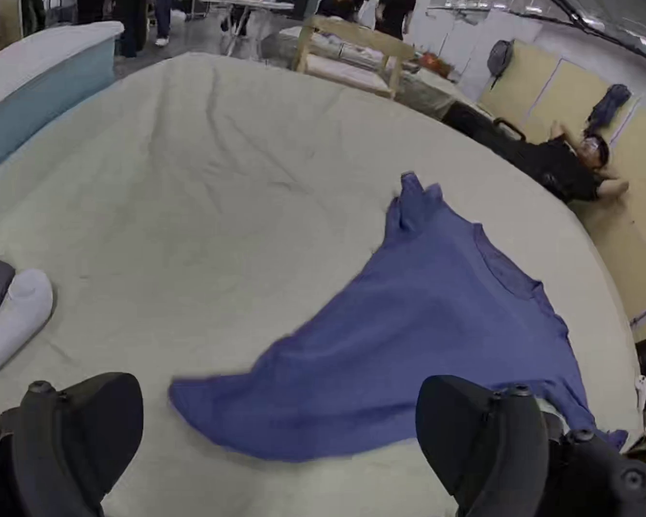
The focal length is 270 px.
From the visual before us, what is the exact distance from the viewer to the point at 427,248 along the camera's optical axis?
17.11 inches

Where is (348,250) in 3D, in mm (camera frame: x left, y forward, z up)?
(-36, 384, 11)

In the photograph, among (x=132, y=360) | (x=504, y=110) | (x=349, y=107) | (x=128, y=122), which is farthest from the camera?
(x=504, y=110)

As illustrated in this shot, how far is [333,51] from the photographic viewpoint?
152.7cm

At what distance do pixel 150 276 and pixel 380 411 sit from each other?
0.953 ft

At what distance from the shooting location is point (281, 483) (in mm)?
199

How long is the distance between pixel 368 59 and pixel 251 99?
1444mm

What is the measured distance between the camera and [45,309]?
19.0cm

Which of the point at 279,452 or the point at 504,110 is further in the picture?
the point at 504,110

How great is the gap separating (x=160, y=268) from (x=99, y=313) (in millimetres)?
87

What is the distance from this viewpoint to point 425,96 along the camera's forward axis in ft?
5.553

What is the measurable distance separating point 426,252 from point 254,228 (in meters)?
0.271

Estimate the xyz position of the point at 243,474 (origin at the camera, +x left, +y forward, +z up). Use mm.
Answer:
(64, 195, -200)

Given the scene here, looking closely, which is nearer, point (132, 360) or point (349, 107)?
point (132, 360)

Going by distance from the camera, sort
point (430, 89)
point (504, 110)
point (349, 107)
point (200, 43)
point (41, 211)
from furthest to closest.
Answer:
point (200, 43), point (504, 110), point (430, 89), point (349, 107), point (41, 211)

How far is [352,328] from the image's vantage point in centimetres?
30.8

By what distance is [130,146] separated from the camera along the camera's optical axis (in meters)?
0.370

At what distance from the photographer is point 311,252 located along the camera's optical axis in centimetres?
36.0

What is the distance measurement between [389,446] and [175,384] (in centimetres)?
22.6

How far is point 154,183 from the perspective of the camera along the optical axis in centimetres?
34.1

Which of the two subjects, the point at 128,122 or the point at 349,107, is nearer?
the point at 128,122

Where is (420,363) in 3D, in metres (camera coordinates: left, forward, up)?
(-0.120, 0.309, -0.126)

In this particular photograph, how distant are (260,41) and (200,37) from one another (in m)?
2.773
